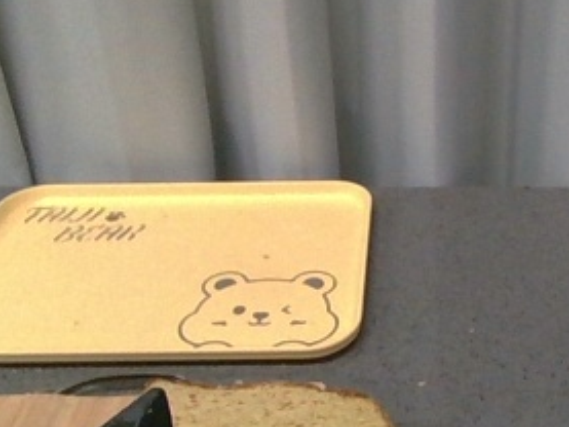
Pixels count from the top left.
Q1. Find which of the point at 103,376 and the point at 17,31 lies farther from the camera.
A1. The point at 17,31.

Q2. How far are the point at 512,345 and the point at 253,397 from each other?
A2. 17.5 cm.

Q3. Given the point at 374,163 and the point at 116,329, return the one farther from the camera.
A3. The point at 374,163.

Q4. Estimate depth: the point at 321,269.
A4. 62.0 cm.

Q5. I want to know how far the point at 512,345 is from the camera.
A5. 51.7 cm.

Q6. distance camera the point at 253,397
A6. 45.7 cm.

